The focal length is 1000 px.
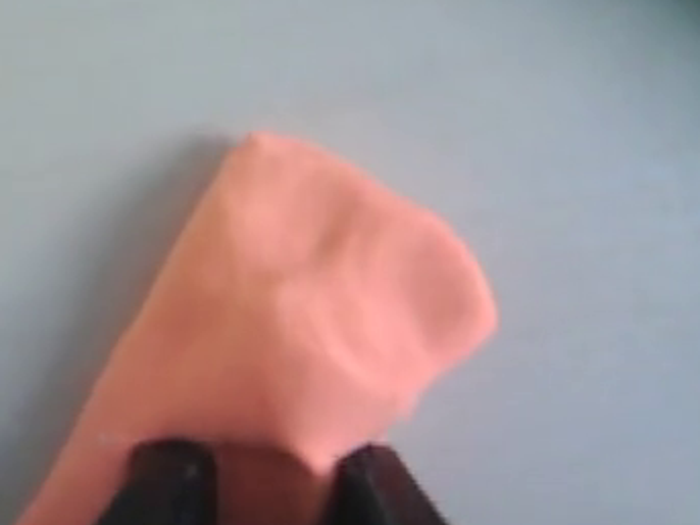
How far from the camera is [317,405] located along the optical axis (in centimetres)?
11.1

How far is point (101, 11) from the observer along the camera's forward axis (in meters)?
0.122

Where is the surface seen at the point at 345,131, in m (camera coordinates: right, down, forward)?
(-0.001, -0.017, 0.131)

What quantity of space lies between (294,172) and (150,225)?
21 mm

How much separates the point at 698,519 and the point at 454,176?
60 mm

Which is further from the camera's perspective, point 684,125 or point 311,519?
point 684,125

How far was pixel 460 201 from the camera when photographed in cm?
13.5

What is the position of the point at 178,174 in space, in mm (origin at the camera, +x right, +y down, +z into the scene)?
(-22, -11, 126)

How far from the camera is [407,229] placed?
0.121 metres

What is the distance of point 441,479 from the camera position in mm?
138

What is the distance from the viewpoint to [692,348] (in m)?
0.145

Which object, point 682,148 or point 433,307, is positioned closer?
point 433,307

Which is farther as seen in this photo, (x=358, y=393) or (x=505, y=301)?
(x=505, y=301)

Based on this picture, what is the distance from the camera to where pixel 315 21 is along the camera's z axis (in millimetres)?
129

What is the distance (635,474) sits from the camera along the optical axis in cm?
14.4

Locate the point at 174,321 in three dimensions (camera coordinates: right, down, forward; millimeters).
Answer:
(-20, 7, 115)

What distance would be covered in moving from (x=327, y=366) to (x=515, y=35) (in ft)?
0.177

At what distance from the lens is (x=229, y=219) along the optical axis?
116 mm

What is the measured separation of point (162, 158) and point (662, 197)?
0.225 feet

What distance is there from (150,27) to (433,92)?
3.8 cm

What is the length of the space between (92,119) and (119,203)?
1.1 centimetres
